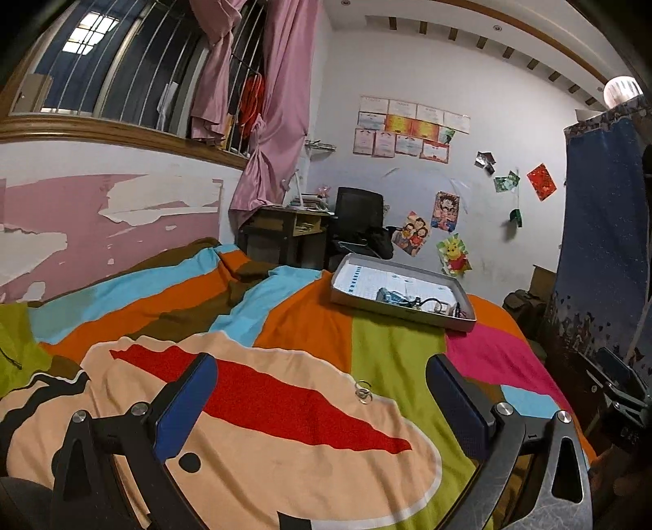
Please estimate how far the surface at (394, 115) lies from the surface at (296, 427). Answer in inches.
Around 105.8 in.
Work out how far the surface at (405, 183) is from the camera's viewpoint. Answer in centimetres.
The surface at (405, 183) sits about 219.4 cm away.
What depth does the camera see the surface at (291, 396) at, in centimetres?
Its depth is about 34.2 cm.
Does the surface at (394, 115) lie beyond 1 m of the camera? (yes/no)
yes
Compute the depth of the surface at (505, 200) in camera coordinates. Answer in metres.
I'd estimate 1.915 m.
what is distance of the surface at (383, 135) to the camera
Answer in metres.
It's roughly 2.129 m from the lens.
